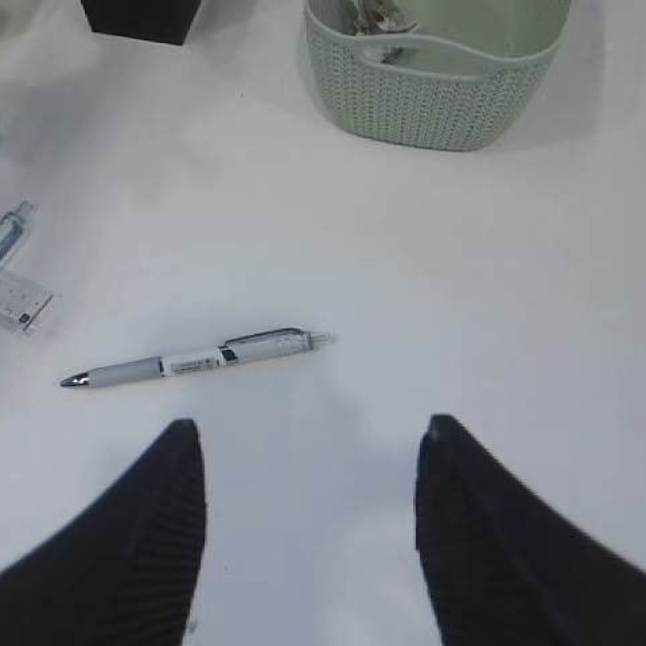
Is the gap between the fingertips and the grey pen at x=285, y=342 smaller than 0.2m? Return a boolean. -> False
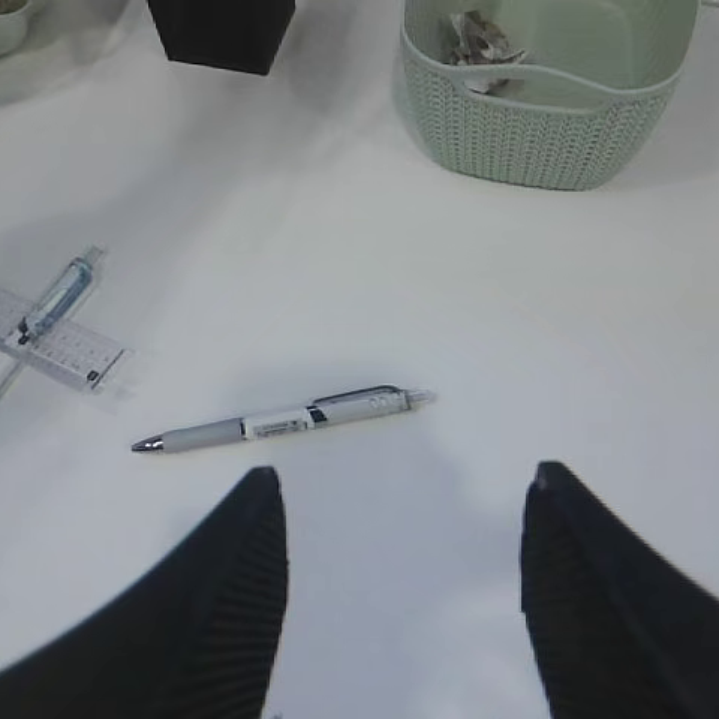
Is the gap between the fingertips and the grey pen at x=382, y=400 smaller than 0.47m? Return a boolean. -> True
